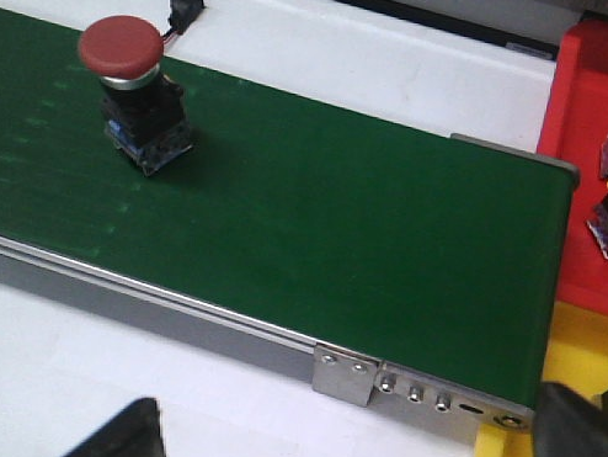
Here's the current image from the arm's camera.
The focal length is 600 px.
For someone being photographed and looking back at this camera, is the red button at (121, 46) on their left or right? right
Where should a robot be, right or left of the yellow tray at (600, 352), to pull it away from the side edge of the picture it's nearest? left
